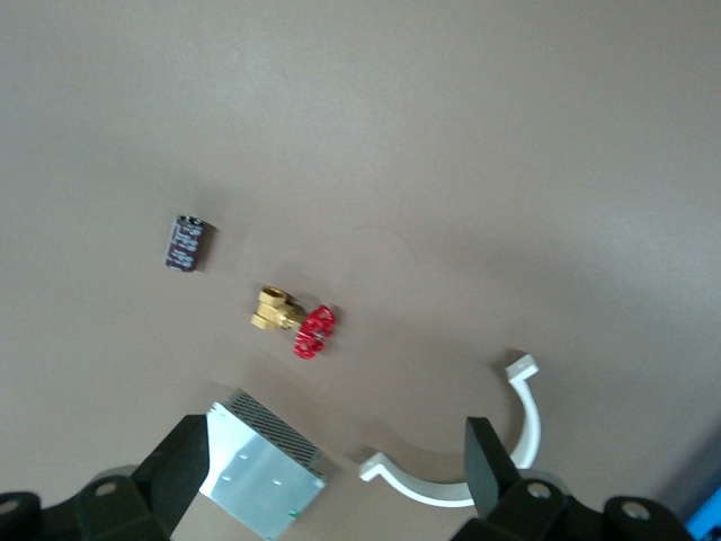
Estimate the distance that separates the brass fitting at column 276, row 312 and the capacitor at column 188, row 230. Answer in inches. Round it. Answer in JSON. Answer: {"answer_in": 4}
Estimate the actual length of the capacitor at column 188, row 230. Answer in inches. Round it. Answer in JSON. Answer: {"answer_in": 2}
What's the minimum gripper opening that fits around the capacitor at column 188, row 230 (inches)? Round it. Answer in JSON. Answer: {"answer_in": 1}
